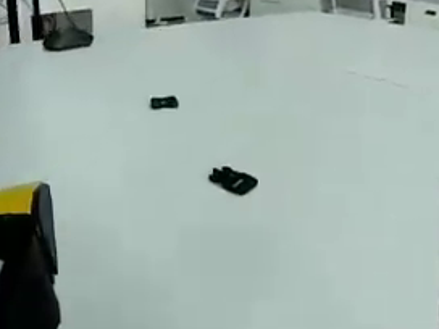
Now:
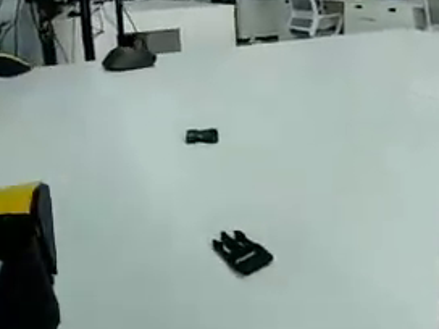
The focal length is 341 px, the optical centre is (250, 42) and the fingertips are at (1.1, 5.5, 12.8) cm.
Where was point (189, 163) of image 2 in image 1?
[158, 130]
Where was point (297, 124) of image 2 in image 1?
[242, 95]
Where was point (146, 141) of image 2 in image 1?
[112, 112]
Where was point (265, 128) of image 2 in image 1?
[216, 98]
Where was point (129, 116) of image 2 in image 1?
[92, 91]
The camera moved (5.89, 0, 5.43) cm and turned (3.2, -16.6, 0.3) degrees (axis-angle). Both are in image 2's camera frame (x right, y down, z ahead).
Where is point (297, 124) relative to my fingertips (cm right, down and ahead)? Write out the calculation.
Match in image 1: (242, 95)
Lens distortion: small
With the camera's turn undone = (242, 95) rotated by (-3.2, 16.6, -0.3) degrees = (344, 117)
Disparity in x = 344 - 297 = 47 px
Pixels from centre = 344 - 250 = 94 px
Depth = (focal length * move right - pixels from centre * move ahead) / disparity = (341 * 5.89 - 94 * 5.43) / 47 = (2008.49 - 510.42) / 47 = 1498.07 / 47 = 31.9 cm
Right of the camera ≈ 4.5 cm
Down from the camera ≈ 7.9 cm
Offset = (right, down, depth) - fingertips = (4.5, 7.9, 31.9) - (1.1, 5.5, 12.8) = (3.4, 2.4, 19.1) cm
Would the fingertips close on that exact spot? no
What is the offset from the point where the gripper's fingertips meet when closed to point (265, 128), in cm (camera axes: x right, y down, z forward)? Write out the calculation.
Match in image 1: (216, 98)
Lens distortion: small
With the camera's turn undone = (216, 98) rotated by (-3.2, 16.6, -0.3) degrees = (316, 119)
Disparity in x = 316 - 265 = 51 px
Pixels from centre = 316 - 250 = 66 px
Depth = (focal length * move right - pixels from centre * move ahead) / disparity = (341 * 5.89 - 66 * 5.43) / 51 = (2008.49 - 358.38) / 51 = 1650.11 / 51 = 32.4 cm
Right of the camera = (x - centre x) * depth / focal length = (265 - 250) * 32.4 / 341 = 1.4 cm
Down from the camera = (y - centre y) * depth / focal length = (128 - 42) * 32.4 / 341 = 8.2 cm
Offset = (right, down, depth) - fingertips = (1.4, 8.2, 32.4) - (1.1, 5.5, 12.8) = (0.3, 2.7, 19.6) cm
Would the fingertips close on that exact spot? no
